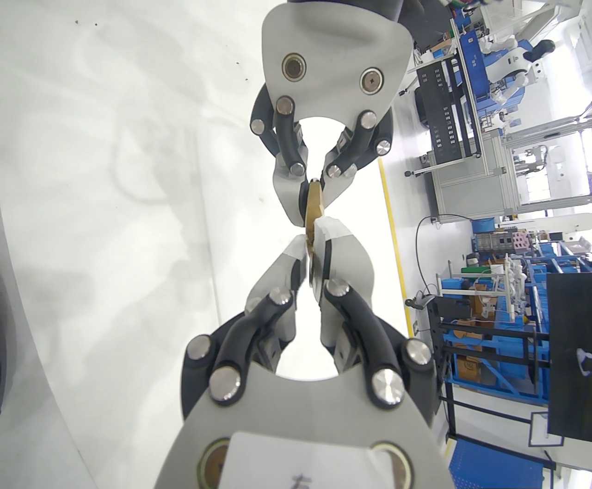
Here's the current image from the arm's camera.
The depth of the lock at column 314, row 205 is 13.2 cm.
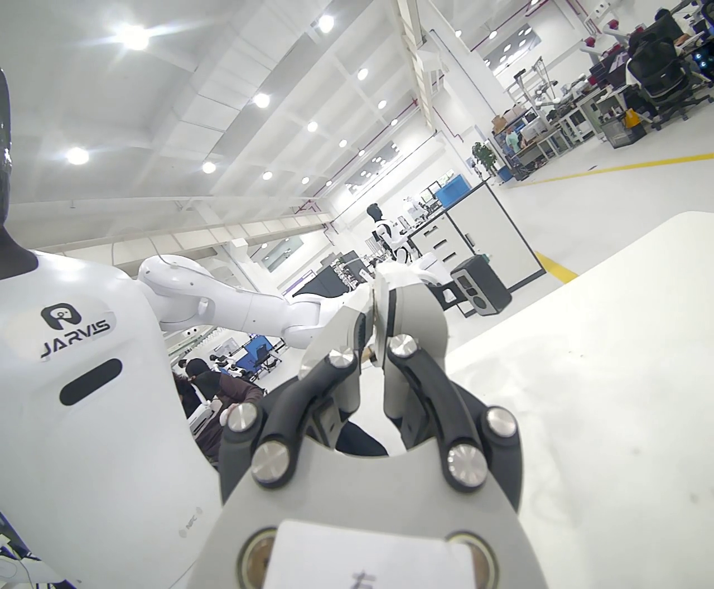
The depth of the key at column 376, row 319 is 10.9 cm.
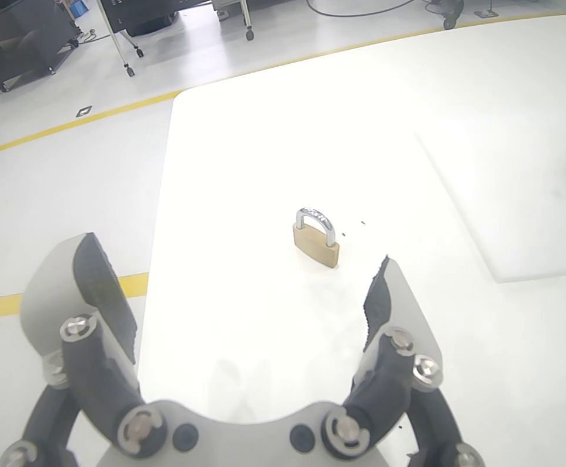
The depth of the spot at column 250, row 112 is 42.7 cm.
